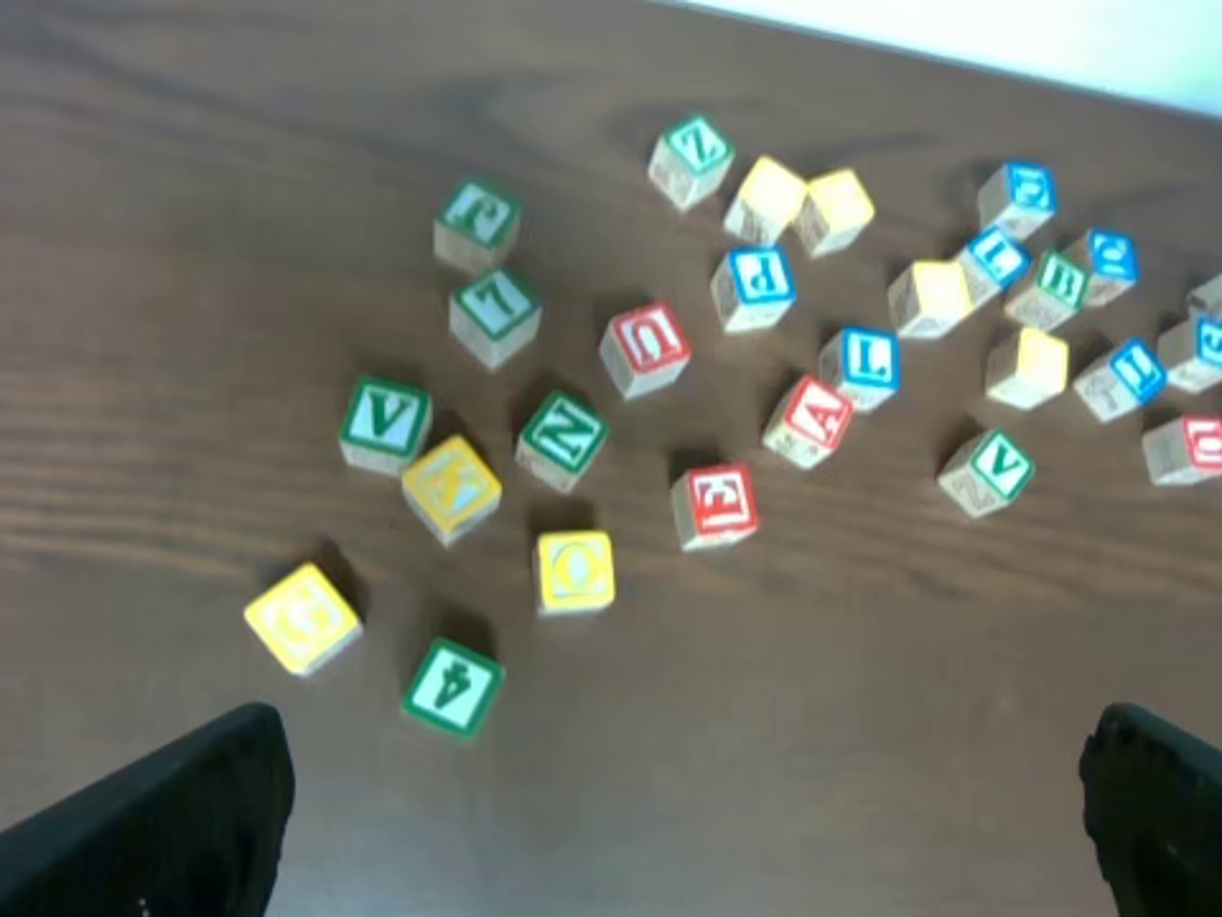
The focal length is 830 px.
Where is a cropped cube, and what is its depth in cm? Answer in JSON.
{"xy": [474, 238], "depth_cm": 37.6}
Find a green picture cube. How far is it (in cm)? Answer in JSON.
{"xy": [451, 696], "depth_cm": 31.6}
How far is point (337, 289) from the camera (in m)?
0.382
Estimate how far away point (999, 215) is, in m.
0.480
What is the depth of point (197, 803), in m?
0.078
